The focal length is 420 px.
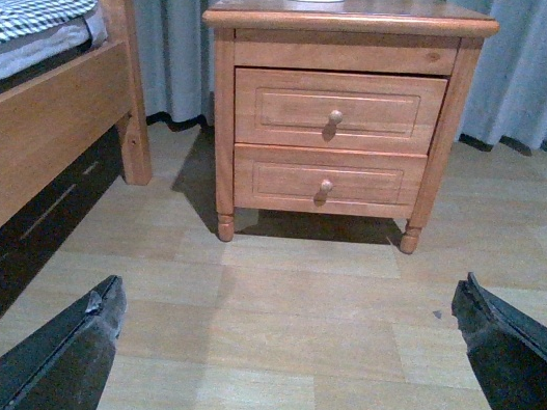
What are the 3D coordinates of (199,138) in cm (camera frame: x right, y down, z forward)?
(-25.0, -22.4, 139.1)

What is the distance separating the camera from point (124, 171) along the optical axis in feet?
3.693

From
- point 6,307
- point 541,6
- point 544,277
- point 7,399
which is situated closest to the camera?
point 7,399

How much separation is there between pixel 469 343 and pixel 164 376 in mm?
613

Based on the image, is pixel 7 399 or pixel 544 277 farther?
pixel 544 277

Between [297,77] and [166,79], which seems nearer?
[297,77]

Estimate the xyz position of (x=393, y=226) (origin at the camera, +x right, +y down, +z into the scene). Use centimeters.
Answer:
(28.8, 5.2, 101.1)

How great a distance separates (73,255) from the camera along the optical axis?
33.20 inches

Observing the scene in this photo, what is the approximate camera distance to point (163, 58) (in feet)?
3.908

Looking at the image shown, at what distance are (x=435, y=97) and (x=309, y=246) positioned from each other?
398mm

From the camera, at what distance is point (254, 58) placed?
2.273 feet

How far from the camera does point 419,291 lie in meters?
0.827

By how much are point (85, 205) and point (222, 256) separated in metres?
0.384

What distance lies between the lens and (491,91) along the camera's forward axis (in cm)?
124.9

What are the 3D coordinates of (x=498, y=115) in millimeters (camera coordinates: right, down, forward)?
(670, -266, 1266)

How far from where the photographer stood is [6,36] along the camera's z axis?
55.3cm

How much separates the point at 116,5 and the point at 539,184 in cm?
122.1

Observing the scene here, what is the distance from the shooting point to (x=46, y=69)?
65.7 cm

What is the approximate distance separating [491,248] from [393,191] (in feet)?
1.054

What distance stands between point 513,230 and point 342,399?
0.671m

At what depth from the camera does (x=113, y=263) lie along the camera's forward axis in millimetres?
839

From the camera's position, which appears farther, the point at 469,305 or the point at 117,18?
the point at 117,18

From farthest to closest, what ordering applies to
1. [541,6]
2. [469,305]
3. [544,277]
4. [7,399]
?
[541,6] > [544,277] > [469,305] > [7,399]
